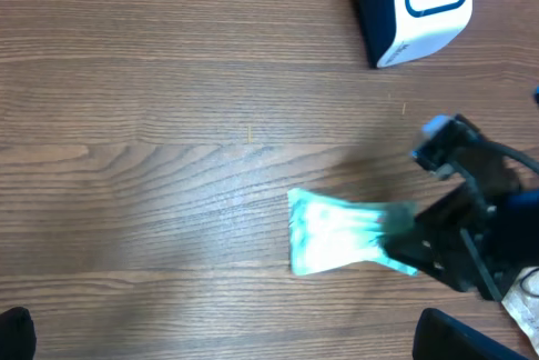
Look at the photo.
<question>need to line up on the white barcode scanner, how much each way
No need to be exact. Don't use digits.</question>
<answer>nineteen centimetres right, seven centimetres up</answer>
<question>How far in front of the end effector tip, along its axis, is the white barcode scanner? No need to be exact. Don't use digits.</question>
<answer>thirty-two centimetres</answer>
